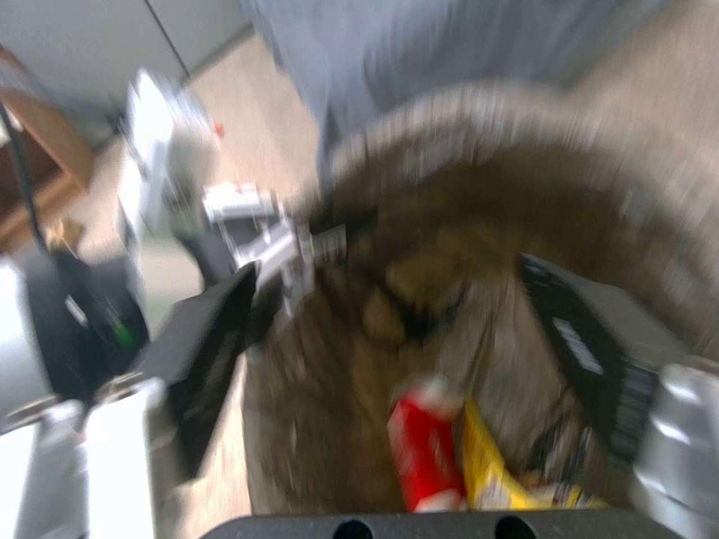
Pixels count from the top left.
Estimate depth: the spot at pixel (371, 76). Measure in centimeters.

57.9 centimeters

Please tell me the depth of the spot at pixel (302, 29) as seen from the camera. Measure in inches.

28.3 inches

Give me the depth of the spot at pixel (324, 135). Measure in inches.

24.0 inches

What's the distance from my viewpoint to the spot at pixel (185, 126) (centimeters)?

29.9 centimeters

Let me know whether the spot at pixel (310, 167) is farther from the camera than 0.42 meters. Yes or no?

yes

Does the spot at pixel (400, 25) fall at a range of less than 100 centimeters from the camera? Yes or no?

yes

